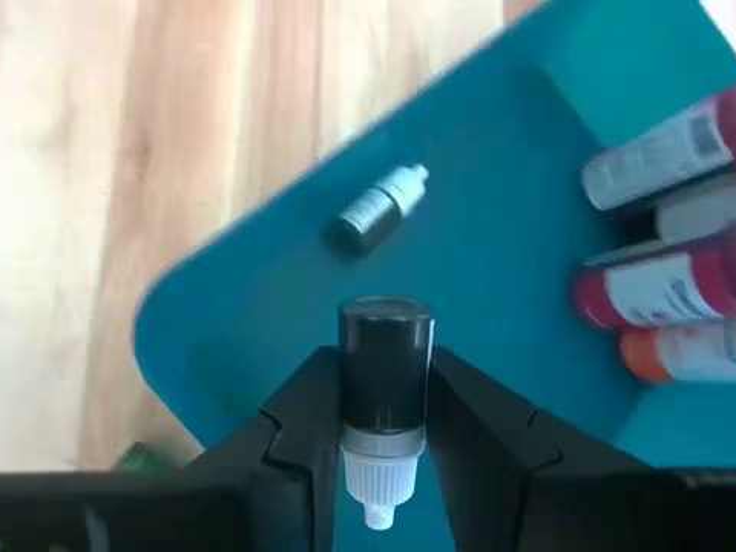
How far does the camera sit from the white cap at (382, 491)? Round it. 10 cm
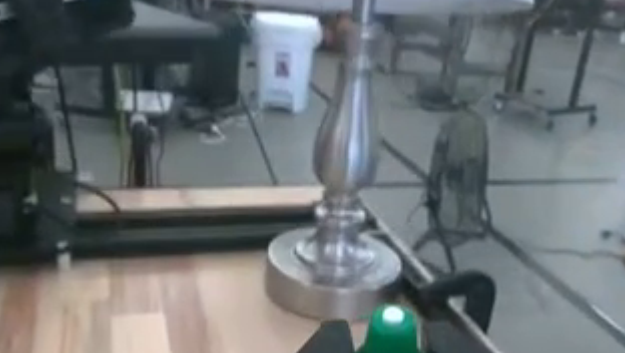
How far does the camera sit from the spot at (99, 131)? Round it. 346 cm
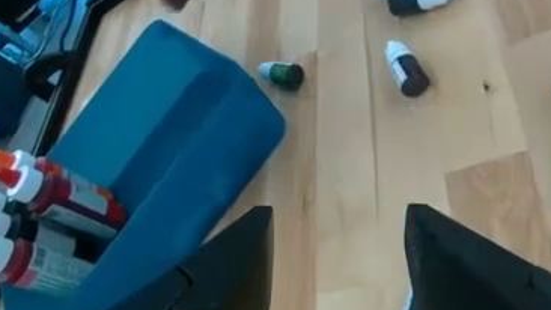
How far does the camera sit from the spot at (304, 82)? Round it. 39 cm
